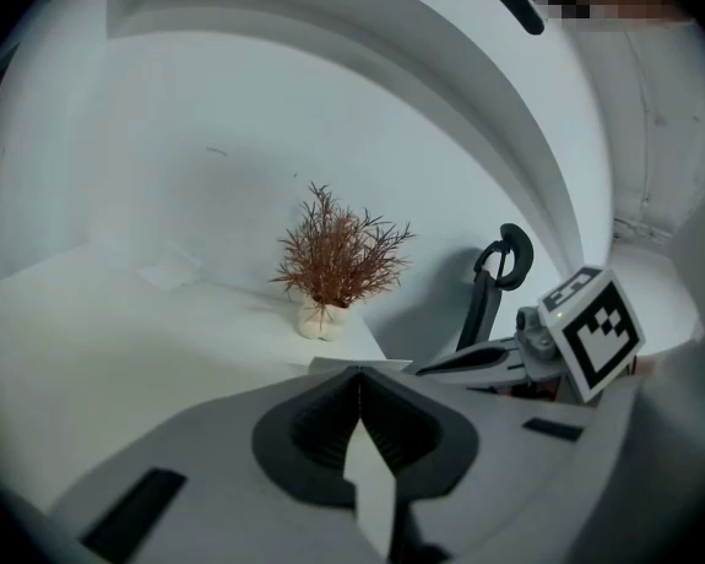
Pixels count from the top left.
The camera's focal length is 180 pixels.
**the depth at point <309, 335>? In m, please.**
About 0.336 m.

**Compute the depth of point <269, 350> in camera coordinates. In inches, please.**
About 10.8 in.

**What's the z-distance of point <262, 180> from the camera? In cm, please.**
About 32.4 cm.

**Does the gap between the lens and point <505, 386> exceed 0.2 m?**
No.

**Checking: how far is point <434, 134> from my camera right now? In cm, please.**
About 37.1 cm.

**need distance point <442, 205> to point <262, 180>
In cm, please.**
About 44.5 cm.

